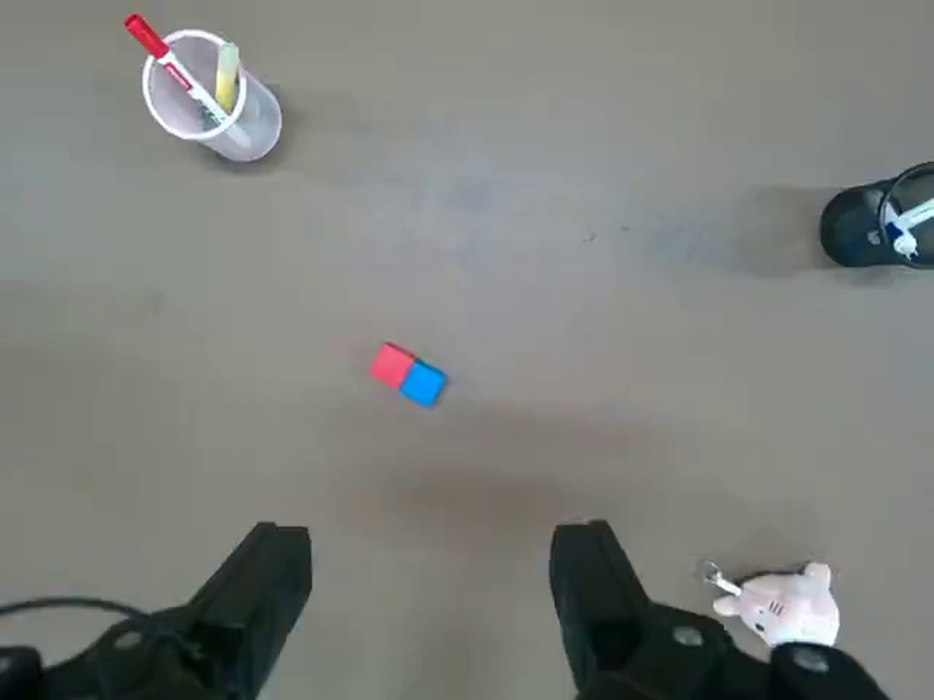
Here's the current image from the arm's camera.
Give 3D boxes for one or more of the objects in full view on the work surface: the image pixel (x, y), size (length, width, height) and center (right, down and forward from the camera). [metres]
1. white plush keychain: [781, 608], [0.128, 0.065, 0.068], [0.323, 0.261, 0.576] m

